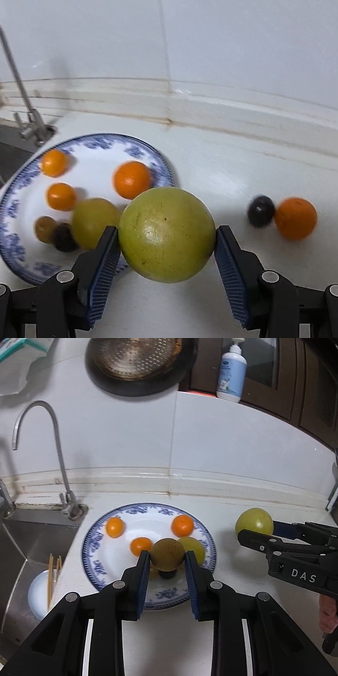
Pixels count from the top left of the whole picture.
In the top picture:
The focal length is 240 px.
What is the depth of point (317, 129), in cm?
26.0
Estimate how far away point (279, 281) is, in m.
0.072
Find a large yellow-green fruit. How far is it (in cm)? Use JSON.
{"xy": [167, 239], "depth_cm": 10.0}
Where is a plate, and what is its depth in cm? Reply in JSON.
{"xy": [24, 259], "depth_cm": 19.7}
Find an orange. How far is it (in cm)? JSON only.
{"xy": [294, 217], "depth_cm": 18.3}
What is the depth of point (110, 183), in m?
0.272
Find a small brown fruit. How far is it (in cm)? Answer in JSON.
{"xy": [44, 228], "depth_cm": 20.6}
